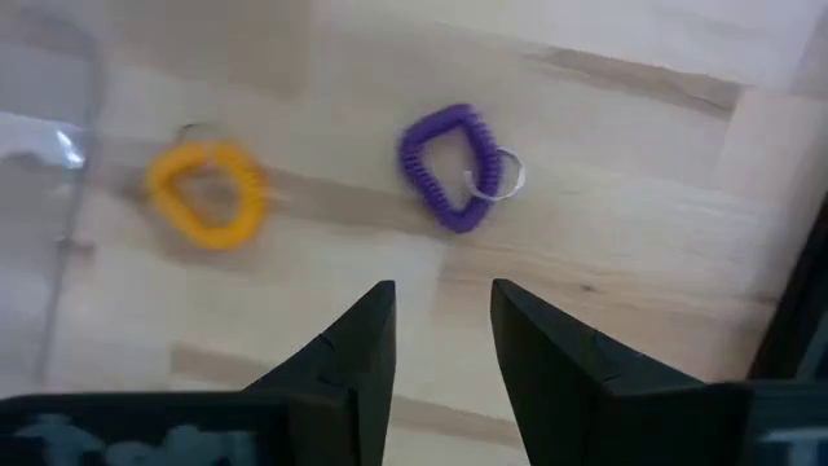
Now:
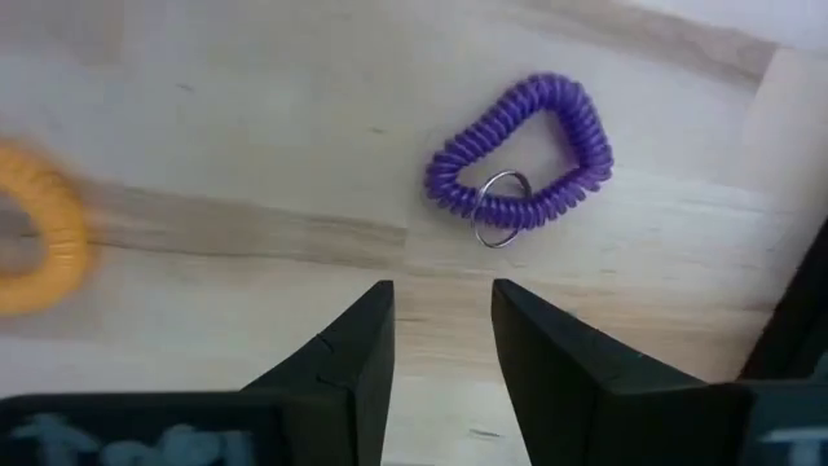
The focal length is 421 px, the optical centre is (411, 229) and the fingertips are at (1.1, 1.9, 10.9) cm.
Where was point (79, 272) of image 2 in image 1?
[253, 228]
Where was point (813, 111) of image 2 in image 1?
[782, 135]
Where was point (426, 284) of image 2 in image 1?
[481, 256]
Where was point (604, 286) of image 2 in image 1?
[620, 268]
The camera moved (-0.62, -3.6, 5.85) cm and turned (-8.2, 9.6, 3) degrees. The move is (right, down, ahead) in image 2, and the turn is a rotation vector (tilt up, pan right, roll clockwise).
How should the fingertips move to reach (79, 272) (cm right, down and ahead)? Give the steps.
Match in image 1: (253, 228)
Lens distortion: small
Corrected for the turn = (253, 228) rotated by (8.2, -9.6, -3) degrees = (163, 176)
Parallax in y = 176 - 272 = -96 px
Pixels from centre = 176 - 229 = -53 px
Depth = (focal length * move down - pixels from centre * move ahead) / parallax = (421 * (-3.6) - (-53) * 5.85) / (-96) = (-1515.6 - (-310.05)) / (-96) = -1205.55 / (-96) = 12.6 cm
Right of the camera ≈ -10.1 cm
Down from the camera ≈ 1.3 cm
Offset = (right, down, depth) - fingertips = (-10.1, 1.3, 12.6) - (1.1, 1.9, 10.9) = (-11.2, -0.6, 1.7) cm
If I closed now, would that point be between the fingertips? no
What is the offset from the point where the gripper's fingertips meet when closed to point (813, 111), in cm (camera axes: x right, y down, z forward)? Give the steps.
Match in image 1: (782, 135)
Lens distortion: small
Corrected for the turn = (782, 135) rotated by (8.2, -9.6, -3) degrees = (678, 68)
Parallax in x = 678 - 813 = -135 px
Pixels from centre = 678 - 411 = 267 px
Depth = (focal length * move right - pixels from centre * move ahead) / parallax = (421 * (-0.62) - 267 * 5.85) / (-135) = (-261.02 - 1561.95) / (-135) = -1822.97 / (-135) = 13.5 cm
Right of the camera ≈ 13.1 cm
Down from the camera ≈ -3.8 cm
Offset = (right, down, depth) - fingertips = (13.1, -3.8, 13.5) - (1.1, 1.9, 10.9) = (12.0, -5.7, 2.6) cm
If I closed now, would that point be between the fingertips? no
